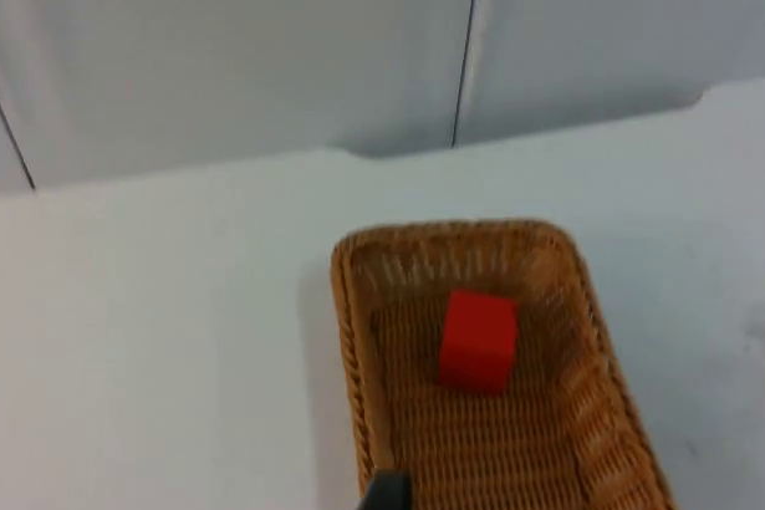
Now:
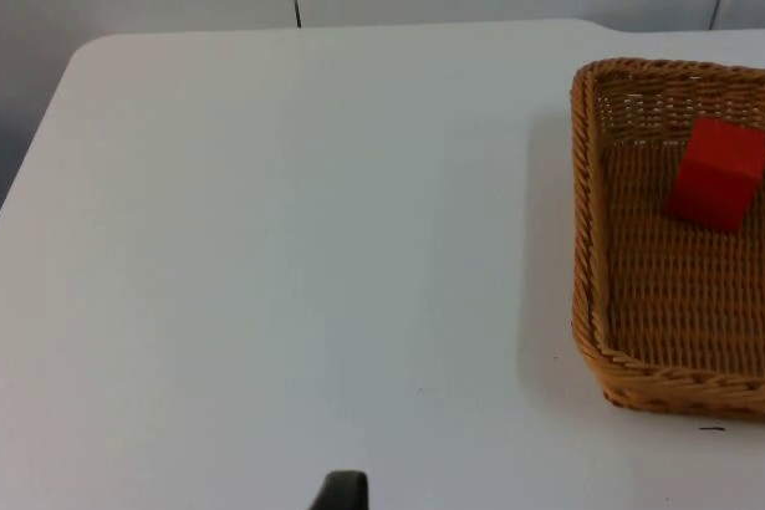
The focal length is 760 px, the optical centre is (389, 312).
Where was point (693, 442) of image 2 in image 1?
out of view
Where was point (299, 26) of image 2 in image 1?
[33, 189]
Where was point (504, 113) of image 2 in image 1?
[269, 273]
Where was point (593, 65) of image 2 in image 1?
[348, 241]
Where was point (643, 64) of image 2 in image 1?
[396, 230]
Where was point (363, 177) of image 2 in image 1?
[127, 378]
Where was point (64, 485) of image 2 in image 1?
out of view
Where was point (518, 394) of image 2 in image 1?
out of view
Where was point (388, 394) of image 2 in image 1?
out of view
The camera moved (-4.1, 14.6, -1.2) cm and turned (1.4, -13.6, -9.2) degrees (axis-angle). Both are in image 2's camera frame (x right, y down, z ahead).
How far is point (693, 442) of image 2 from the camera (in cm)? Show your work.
In image 1: out of view, so can't triangulate
Estimated depth: about 43.9 cm
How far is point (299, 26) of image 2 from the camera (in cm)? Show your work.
In image 1: (33, 189)
Lens distortion: small
With the camera's turn undone = (33, 189) rotated by (-1.4, 13.6, 9.2) degrees = (255, 179)
Parallax in y = 179 - 26 = 153 px
Pixels from centre = 179 - 312 = -133 px
Depth = (focal length * move down - pixels from centre * move ahead) / parallax = (760 * 14.6 - (-133) * (-1.2)) / 153 = (11096 - 159.6) / 153 = 10936.4 / 153 = 71.5 cm
